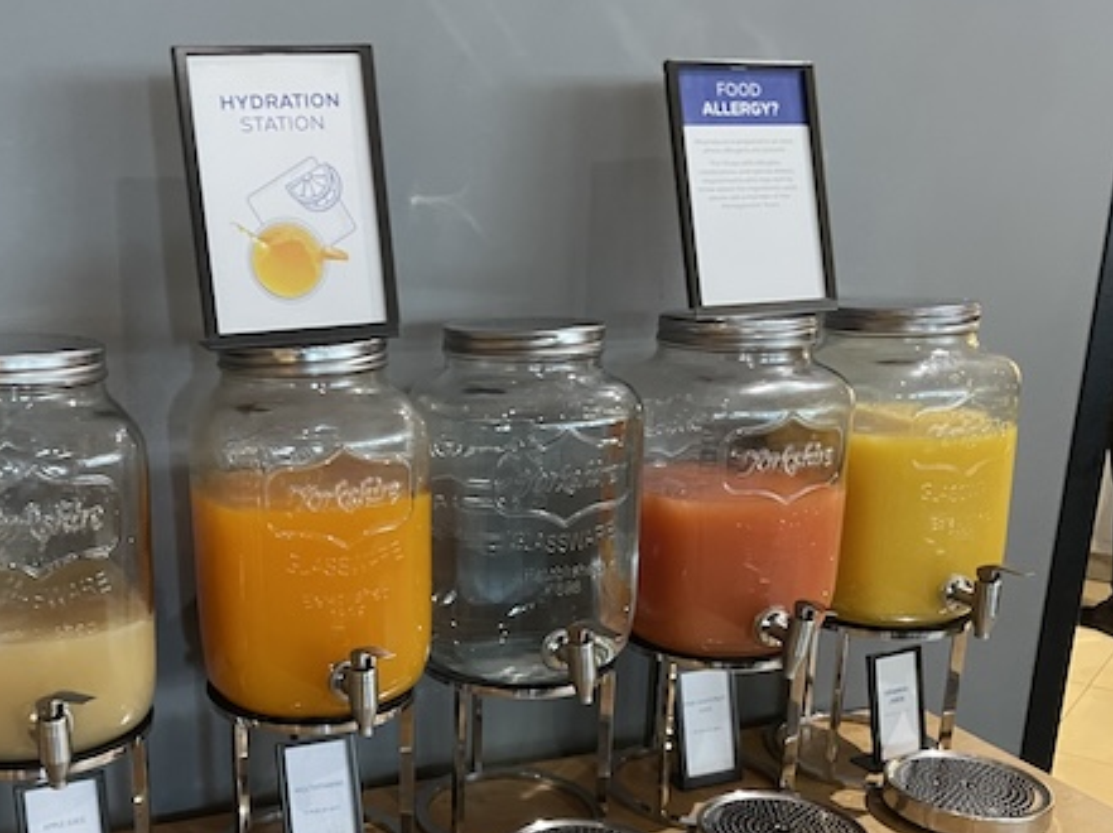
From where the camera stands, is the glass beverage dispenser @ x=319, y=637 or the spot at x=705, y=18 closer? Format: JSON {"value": "glass beverage dispenser @ x=319, y=637"}
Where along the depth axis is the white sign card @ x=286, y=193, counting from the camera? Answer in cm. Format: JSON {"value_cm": 151}
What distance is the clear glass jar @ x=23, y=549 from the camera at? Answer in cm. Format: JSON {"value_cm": 142}
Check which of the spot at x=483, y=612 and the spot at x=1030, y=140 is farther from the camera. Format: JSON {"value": "spot at x=1030, y=140"}
